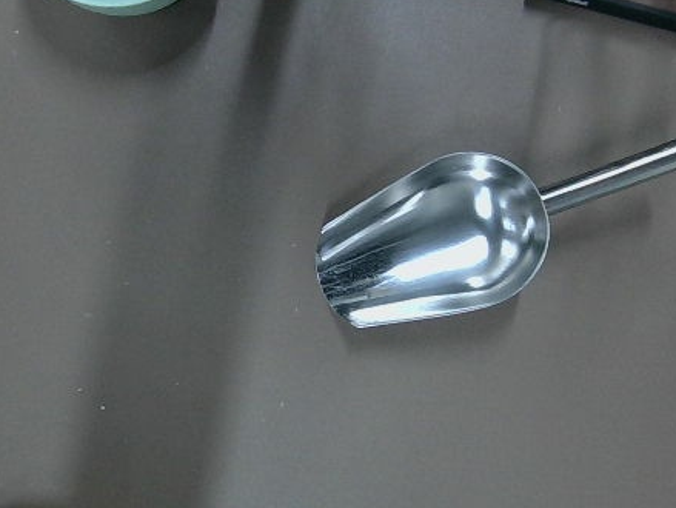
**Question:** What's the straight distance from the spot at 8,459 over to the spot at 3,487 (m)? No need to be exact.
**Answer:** I'd say 0.02 meters.

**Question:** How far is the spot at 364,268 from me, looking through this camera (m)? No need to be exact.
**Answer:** The depth is 0.46 meters.

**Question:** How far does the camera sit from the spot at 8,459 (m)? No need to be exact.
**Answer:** The depth is 0.46 meters.

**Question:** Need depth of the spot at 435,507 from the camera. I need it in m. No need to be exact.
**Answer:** It's about 0.46 meters away.

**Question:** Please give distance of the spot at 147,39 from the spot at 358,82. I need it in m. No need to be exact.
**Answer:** Looks like 0.15 meters.

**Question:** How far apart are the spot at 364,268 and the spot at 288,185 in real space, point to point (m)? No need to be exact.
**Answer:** 0.08 meters or so.

